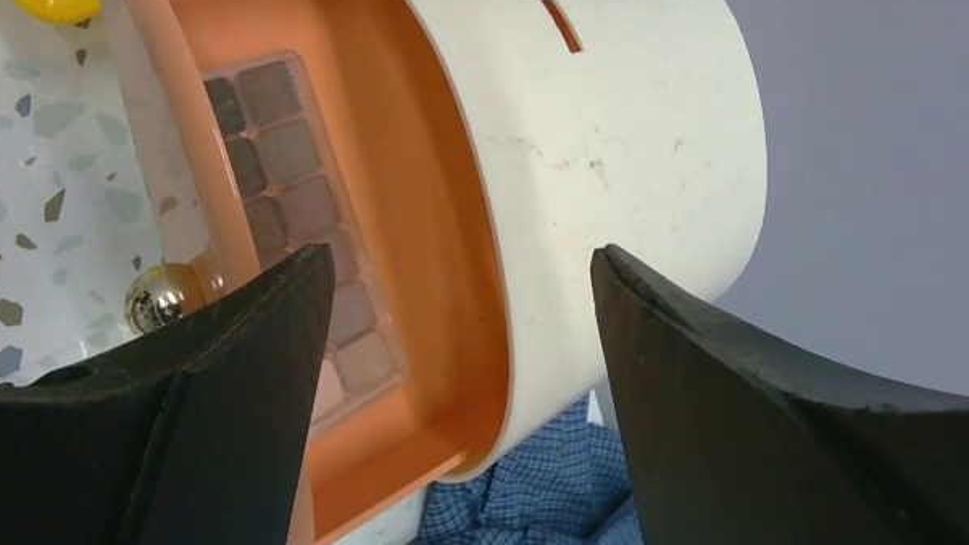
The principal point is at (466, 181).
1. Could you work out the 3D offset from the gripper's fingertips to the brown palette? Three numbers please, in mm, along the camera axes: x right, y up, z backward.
(-60, 15, -65)
